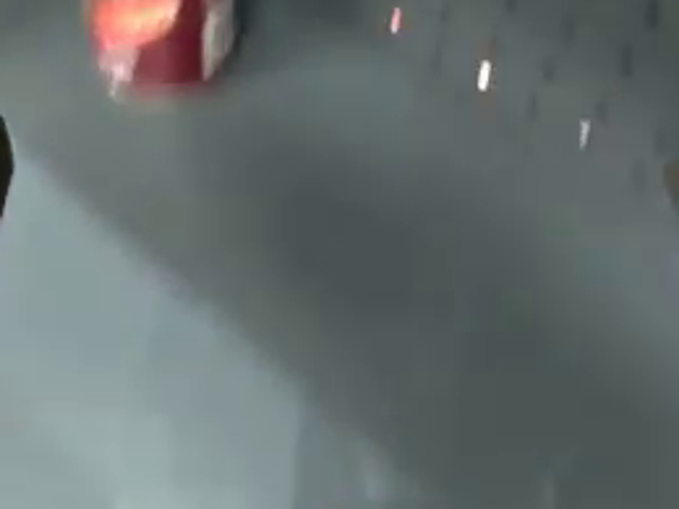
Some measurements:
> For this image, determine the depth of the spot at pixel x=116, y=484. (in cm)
approximately 30.6 centimeters
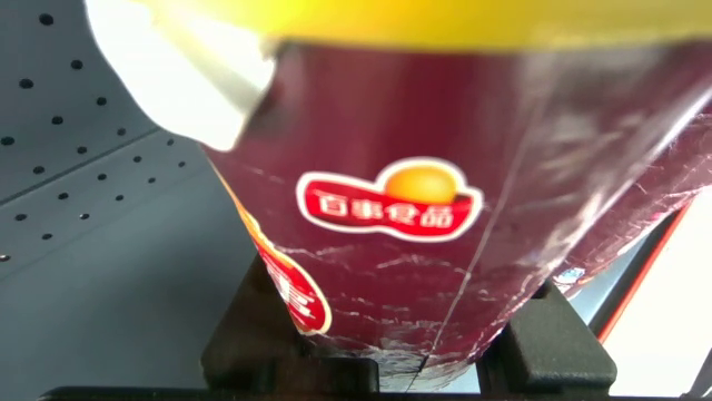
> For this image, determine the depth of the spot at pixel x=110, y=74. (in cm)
approximately 19.6 centimeters
